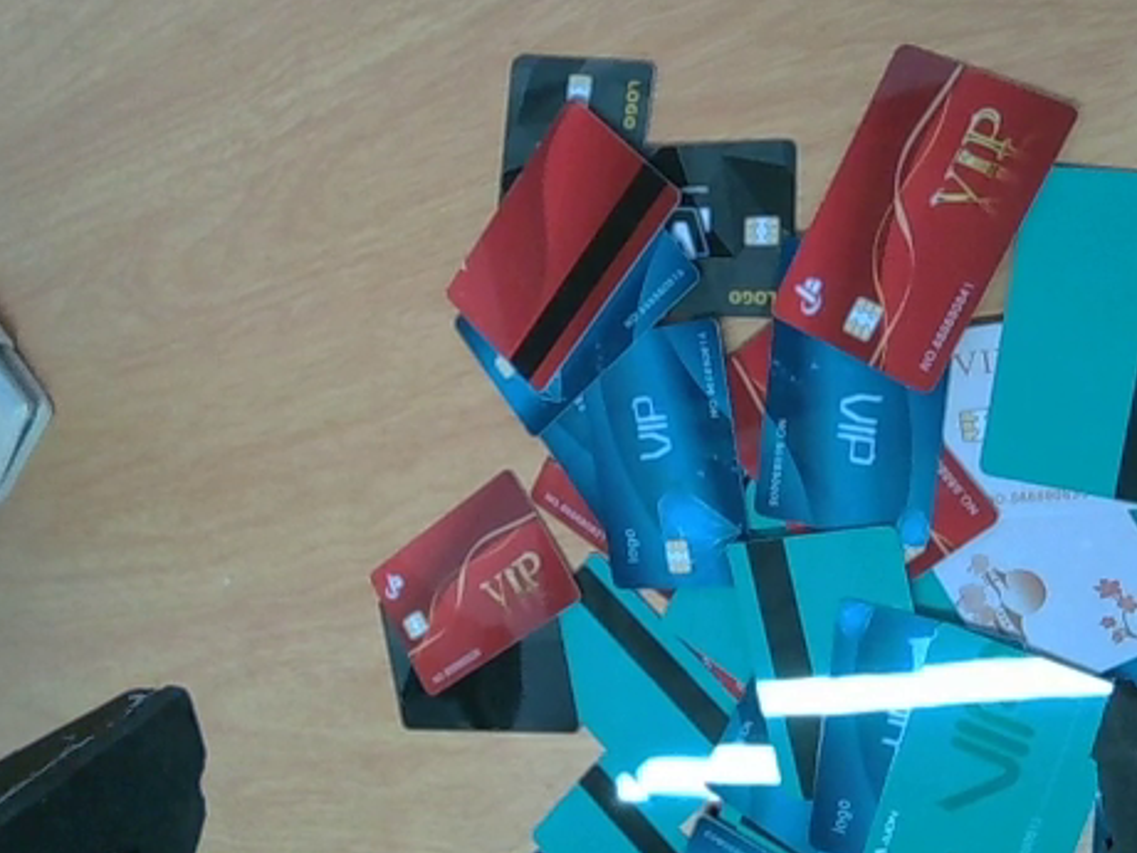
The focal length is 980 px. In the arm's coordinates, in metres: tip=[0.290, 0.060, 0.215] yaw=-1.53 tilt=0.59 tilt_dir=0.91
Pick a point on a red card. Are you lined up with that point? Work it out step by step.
Red card: pixel (952, 152)
Where the gripper would land: (978, 462)
Gap right in the picture: about -0.009 m
Gap up in the picture: about 0.086 m
Picture right, in the arm's axes = (cos(yaw), sin(yaw)) = (cos(-1.53), sin(-1.53)) = (0.041, -0.999)
Picture up, in the arm's axes = (-sin(yaw), cos(yaw)) = (0.999, 0.041)
Move = gap right * picture right + gap up * picture up = -0.009 * (0.041, -0.999) + 0.086 * (0.999, 0.041) = (0.086, 0.013) m
Goal = tip + move = (0.290, 0.060) + (0.086, 0.013) = (0.376, 0.073) m
Distance to move = sqrt(0.086^2 + 0.013^2) = 0.087 m
Lined up (within 0.02 m)? 0.087 >= 0.02, so no
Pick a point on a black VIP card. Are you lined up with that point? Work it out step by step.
Black VIP card: pixel (737, 184)
Where the gripper would land: (978, 462)
Gap right in the picture: about -0.074 m
Gap up in the picture: about 0.081 m
Picture right, in the arm's axes = (cos(yaw), sin(yaw)) = (cos(-1.53), sin(-1.53)) = (0.041, -0.999)
Picture up, in the arm's axes = (-sin(yaw), cos(yaw)) = (0.999, 0.041)
Move = gap right * picture right + gap up * picture up = -0.074 * (0.041, -0.999) + 0.081 * (0.999, 0.041) = (0.078, 0.077) m
Goal = tip + move = (0.290, 0.060) + (0.078, 0.077) = (0.368, 0.137) m
Distance to move = sqrt(0.078^2 + 0.077^2) = 0.110 m
Lined up (within 0.02 m)? 0.110 >= 0.02, so no
